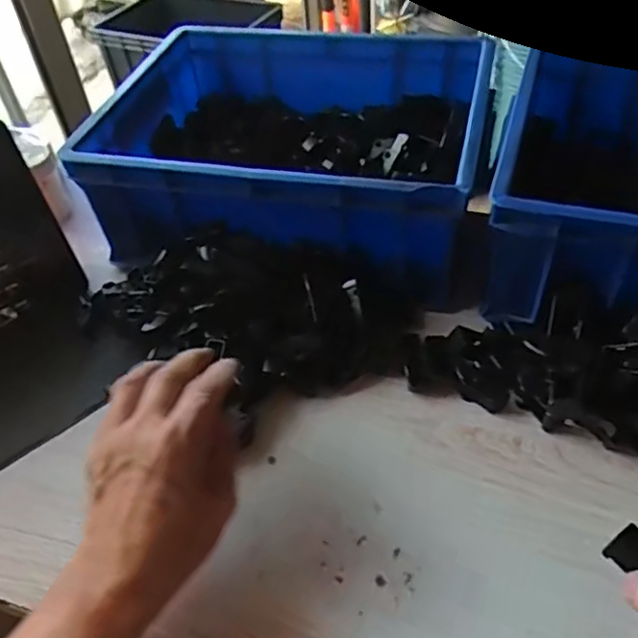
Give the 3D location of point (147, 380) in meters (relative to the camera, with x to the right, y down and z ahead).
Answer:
(-0.109, 0.039, 0.395)

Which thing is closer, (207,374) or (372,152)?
(207,374)

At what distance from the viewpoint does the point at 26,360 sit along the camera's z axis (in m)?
0.542

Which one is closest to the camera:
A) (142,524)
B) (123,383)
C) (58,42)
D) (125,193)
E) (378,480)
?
(142,524)

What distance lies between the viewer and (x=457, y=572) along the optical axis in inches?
15.23

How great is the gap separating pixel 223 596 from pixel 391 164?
422 millimetres

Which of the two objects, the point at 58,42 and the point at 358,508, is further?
the point at 58,42

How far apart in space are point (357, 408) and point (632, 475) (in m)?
0.194

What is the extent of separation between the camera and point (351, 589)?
1.263 ft

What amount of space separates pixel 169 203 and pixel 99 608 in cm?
31.5

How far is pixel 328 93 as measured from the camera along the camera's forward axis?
680mm

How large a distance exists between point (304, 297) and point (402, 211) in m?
0.098

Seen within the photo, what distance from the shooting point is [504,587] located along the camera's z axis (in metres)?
0.379

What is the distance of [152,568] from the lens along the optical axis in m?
0.331

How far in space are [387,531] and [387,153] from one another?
0.373 meters

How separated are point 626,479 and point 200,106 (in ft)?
1.863

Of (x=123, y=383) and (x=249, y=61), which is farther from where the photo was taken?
(x=249, y=61)

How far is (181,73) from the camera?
0.679 metres

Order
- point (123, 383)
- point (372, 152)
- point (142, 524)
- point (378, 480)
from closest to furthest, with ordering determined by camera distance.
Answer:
point (142, 524) < point (123, 383) < point (378, 480) < point (372, 152)

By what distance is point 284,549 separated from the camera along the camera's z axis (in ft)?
1.325

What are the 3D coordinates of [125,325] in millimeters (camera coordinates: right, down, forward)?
(-161, 5, 519)

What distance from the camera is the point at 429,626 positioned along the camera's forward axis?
0.367 metres

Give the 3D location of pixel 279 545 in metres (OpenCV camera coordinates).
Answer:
(-0.026, 0.147, 0.405)
